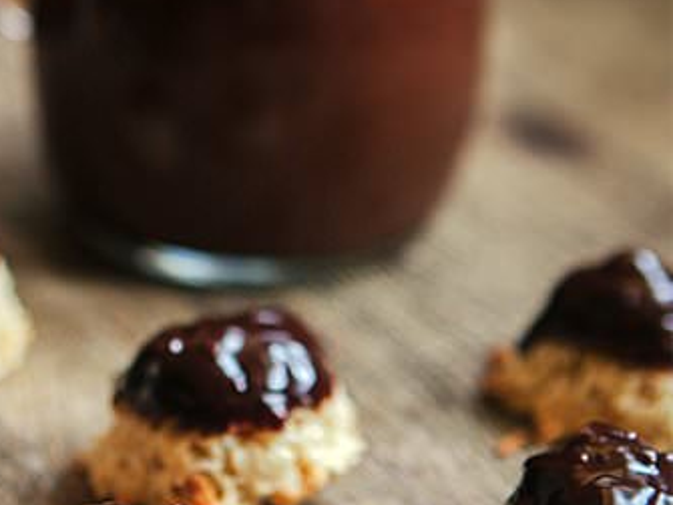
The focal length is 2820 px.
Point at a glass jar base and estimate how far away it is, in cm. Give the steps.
Pixel: (203, 260)
Edge pixels: (79, 240), (396, 248)
Span in pixels = sqrt((396 - 79)^2 + (248 - 240)^2) = 317 px
Actual span ≈ 6.6 cm
Depth = focal length * actual span / span in pixels = 2820 * 6.6 / 317 = 58.7 cm
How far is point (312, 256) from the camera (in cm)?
58.0
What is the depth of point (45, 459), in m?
0.522
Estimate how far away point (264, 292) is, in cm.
58.5
